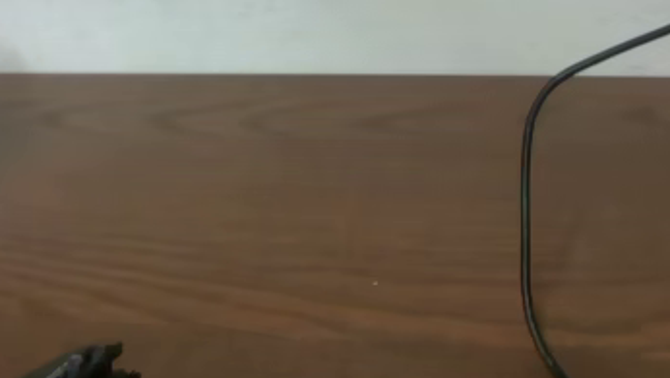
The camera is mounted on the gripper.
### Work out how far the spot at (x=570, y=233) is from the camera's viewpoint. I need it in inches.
Around 14.6 inches.

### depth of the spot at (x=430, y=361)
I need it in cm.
30.7 centimeters.

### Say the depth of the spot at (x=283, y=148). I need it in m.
0.521 meters.

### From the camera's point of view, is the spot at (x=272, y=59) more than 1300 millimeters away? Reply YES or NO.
NO

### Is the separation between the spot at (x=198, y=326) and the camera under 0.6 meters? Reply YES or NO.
YES

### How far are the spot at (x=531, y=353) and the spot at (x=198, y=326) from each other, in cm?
Roughly 17.9 centimeters in a straight line.

